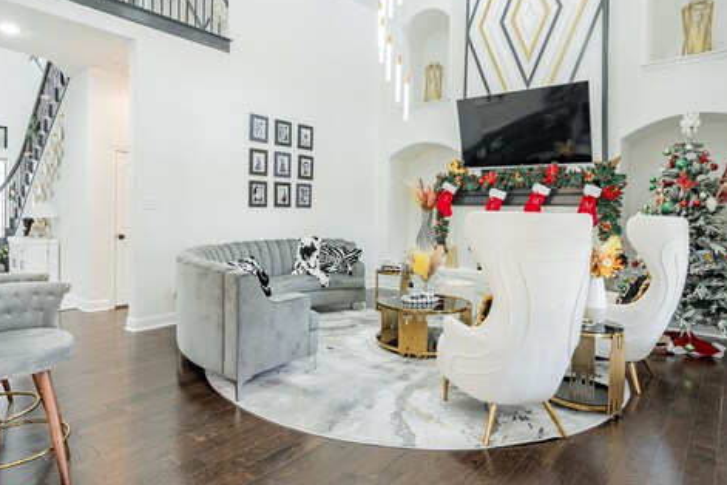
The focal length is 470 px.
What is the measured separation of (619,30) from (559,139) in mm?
1463

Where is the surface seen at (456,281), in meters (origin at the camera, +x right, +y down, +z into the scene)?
(1.01, 0.42, 5.13)

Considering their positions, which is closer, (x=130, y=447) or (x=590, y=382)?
(x=130, y=447)

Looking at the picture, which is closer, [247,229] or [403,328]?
[403,328]

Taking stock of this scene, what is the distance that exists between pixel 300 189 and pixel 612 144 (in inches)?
164

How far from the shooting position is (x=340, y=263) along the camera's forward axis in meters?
6.17

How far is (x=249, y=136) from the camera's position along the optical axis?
607cm

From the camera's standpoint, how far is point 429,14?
745 cm

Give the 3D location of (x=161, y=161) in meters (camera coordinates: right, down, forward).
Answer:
(-2.27, -0.91, 5.12)

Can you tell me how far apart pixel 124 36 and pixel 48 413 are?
406 cm

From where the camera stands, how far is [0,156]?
33.0ft

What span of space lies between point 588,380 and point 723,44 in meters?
4.63

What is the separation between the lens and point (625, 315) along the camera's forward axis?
3.61m

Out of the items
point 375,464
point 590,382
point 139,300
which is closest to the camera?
point 375,464

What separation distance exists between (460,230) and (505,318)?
4.90 m

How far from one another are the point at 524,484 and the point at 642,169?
16.6 ft

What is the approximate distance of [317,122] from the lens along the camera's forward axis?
23.2ft

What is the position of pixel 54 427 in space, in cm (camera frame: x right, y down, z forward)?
(-138, 82, 209)

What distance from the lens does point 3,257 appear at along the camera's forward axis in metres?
6.90

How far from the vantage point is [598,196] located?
5.45 meters

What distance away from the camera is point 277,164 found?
6.48m

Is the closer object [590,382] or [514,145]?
[590,382]

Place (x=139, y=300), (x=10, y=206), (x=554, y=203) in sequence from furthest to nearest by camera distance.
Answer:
(x=10, y=206), (x=554, y=203), (x=139, y=300)
